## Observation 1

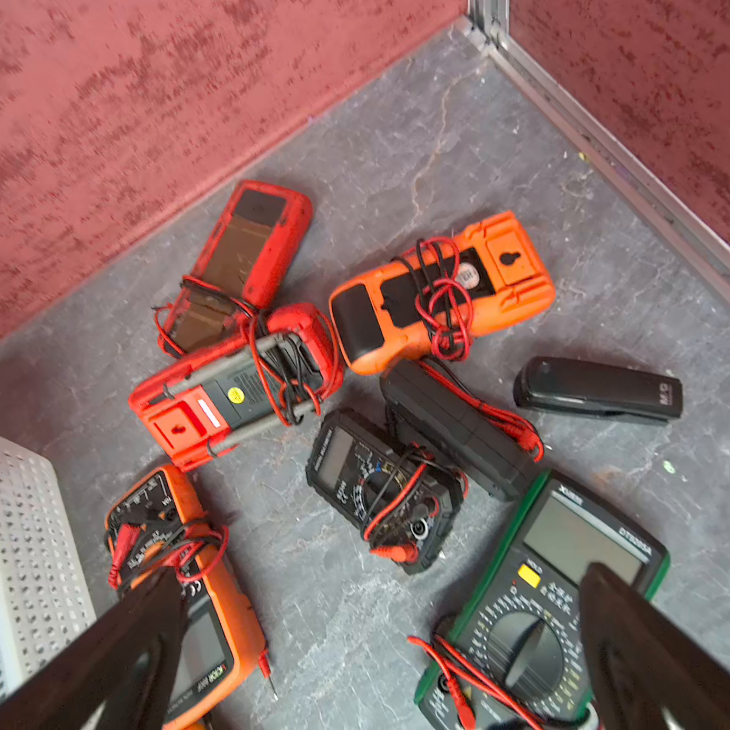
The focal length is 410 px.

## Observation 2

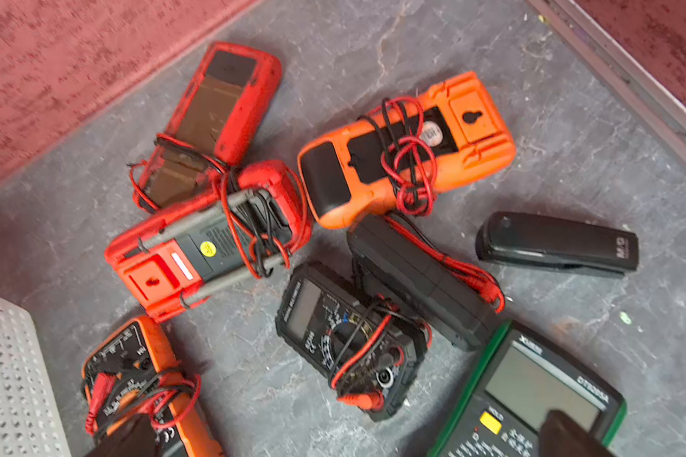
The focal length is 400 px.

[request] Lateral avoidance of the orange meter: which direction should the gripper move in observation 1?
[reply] left
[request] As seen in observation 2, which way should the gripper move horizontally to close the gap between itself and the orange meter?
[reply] right
